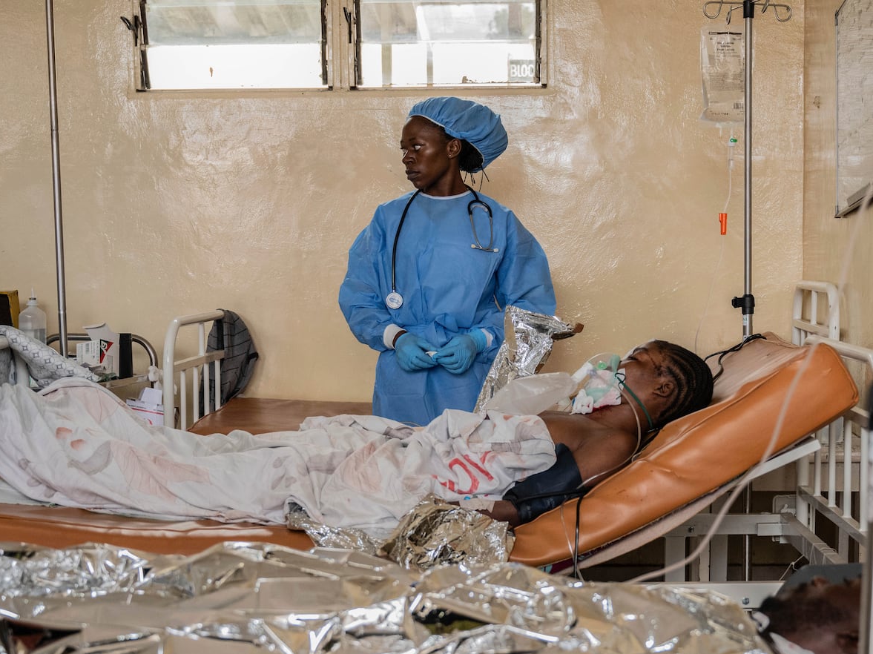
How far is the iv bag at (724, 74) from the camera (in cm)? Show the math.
Edge pixels: (722, 28), (722, 122)
Real span ≈ 30.4 cm
Apparent span = 122 - 28 = 94 px
Focal length ≈ 980 px
Depth = focal length * real span / apparent span = 980 * 30.4 / 94 = 316.9 cm
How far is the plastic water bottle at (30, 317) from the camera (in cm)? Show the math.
Edge pixels: (32, 290), (32, 337)
Real span ≈ 16.6 cm
Apparent span = 337 - 290 = 47 px
Depth = focal length * real span / apparent span = 980 * 16.6 / 47 = 346.1 cm
